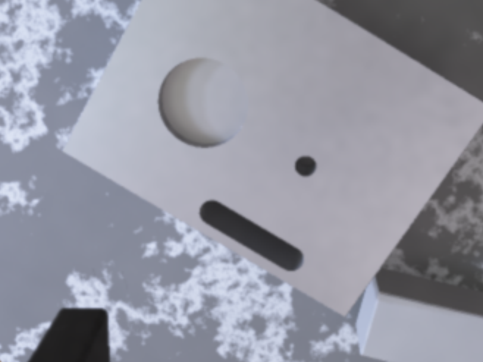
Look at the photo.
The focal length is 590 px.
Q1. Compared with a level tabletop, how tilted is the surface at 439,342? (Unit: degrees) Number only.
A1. 0

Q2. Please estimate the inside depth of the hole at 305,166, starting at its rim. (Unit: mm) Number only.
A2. 18

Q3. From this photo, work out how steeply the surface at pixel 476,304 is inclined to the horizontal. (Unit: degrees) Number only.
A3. 90

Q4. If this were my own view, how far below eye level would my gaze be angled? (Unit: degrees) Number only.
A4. 72

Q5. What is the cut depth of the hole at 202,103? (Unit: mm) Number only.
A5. 8

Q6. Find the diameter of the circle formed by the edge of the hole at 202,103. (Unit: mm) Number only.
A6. 38

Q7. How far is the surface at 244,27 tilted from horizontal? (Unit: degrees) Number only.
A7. 0

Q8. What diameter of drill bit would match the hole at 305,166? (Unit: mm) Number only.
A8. 9

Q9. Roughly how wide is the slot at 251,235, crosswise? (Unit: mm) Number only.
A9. 12

